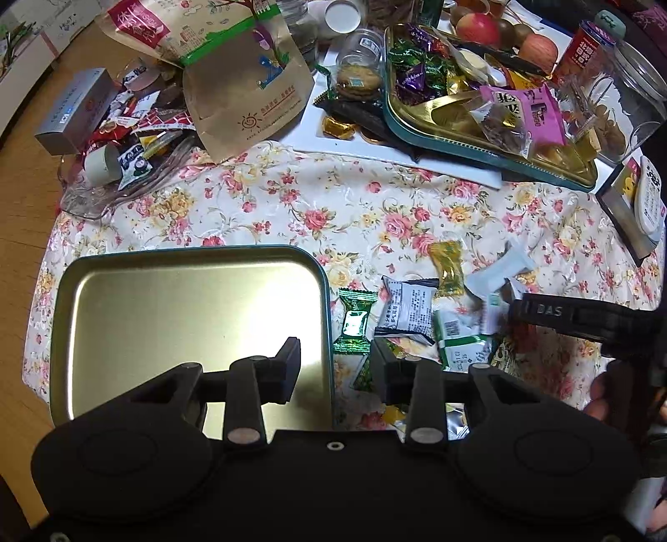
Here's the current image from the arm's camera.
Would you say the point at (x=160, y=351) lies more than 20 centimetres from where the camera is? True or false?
True

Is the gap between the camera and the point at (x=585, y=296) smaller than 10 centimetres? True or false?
False

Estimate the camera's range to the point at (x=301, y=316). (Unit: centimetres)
26.7 centimetres

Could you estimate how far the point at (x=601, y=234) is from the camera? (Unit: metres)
0.287 metres

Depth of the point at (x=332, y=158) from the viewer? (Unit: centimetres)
28.6 centimetres

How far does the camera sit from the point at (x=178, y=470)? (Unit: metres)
0.044 metres

